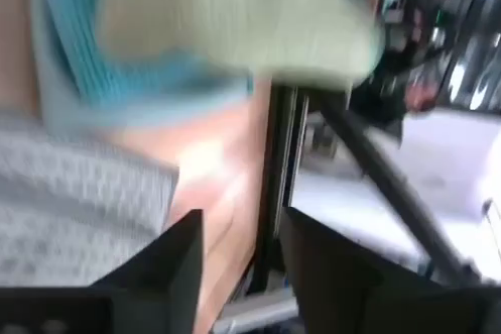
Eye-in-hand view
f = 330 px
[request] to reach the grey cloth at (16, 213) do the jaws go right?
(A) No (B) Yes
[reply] A
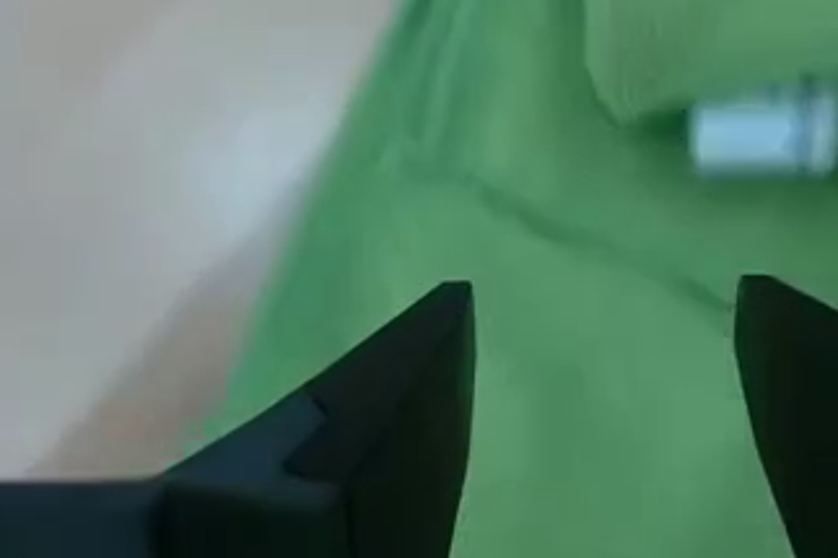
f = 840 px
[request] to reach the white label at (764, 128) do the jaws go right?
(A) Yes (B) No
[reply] A
